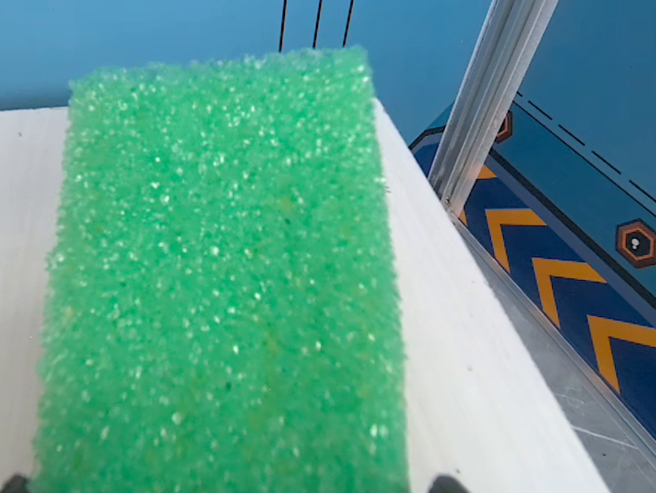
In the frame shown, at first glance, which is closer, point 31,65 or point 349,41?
point 31,65

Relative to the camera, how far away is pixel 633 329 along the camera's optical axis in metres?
0.61

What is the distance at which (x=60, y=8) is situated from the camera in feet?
1.19

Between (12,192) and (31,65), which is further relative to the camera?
(31,65)

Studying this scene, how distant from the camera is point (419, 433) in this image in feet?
0.45

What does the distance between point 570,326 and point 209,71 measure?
0.66 meters

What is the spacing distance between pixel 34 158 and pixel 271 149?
0.406 ft

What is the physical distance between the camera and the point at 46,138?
0.18 meters

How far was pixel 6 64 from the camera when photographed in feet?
1.21

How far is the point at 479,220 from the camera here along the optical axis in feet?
2.48

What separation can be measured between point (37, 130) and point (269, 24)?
32.8 cm

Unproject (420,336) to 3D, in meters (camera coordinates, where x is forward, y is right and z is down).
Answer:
(0.156, 0.024, 0.023)

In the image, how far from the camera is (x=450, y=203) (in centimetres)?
77.0

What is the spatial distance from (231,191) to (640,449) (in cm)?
59.3

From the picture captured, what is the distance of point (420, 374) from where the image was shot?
14.8cm

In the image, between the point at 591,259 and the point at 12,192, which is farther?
the point at 591,259

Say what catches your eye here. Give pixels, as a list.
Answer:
- light-green sponge [222, 333]

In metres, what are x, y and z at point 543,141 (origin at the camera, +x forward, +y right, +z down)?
(0.640, 0.233, -0.112)
